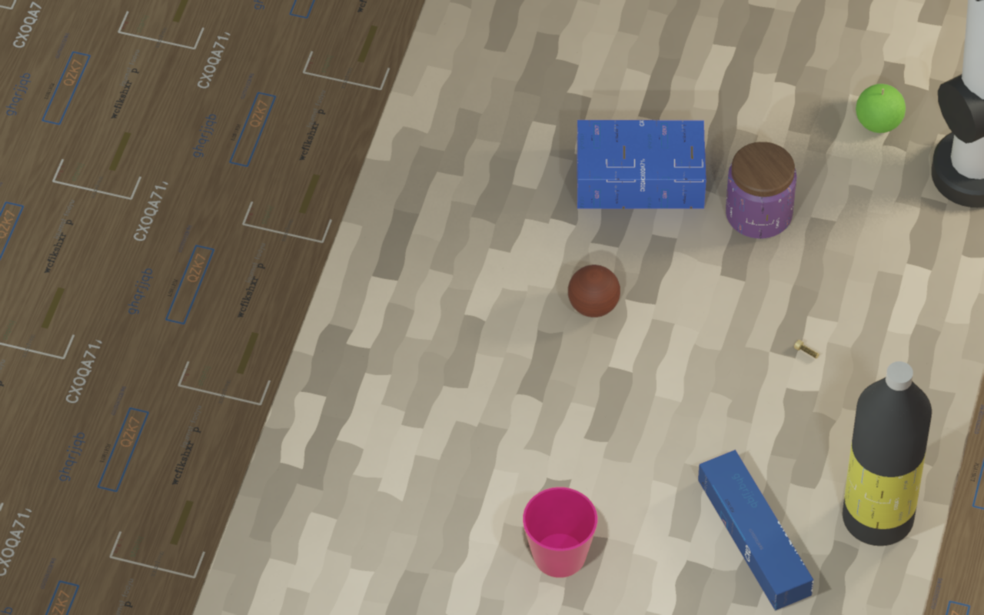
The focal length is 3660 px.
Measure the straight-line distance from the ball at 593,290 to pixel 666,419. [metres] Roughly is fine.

Roughly 0.2 m.

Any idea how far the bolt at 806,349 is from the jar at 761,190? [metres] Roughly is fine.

Roughly 0.2 m.

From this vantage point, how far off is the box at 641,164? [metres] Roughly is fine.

Roughly 4.7 m.

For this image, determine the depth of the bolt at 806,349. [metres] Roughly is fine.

Roughly 4.6 m.

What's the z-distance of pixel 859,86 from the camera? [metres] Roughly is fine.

Roughly 4.8 m.

